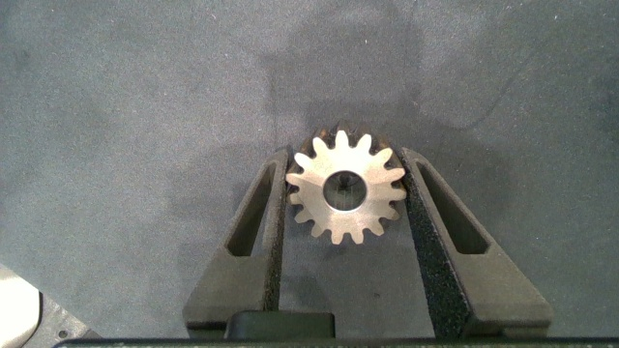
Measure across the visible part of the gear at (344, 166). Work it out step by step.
True size ≈ 3.7 cm
Edges: (343, 129), (348, 232)
Apparent size = sqrt((348 - 343)^2 + (232 - 129)^2) = 103 px
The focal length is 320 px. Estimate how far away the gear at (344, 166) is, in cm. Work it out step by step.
Depth = focal length * true size / apparent size = 320 * 3.7 / 103 = 11.5 cm
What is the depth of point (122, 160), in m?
0.143
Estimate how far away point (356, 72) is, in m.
0.119
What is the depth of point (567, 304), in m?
0.139
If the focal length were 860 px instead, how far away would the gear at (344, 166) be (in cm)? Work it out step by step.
Depth = focal length * true size / apparent size = 860 * 3.7 / 103 = 30.9 cm
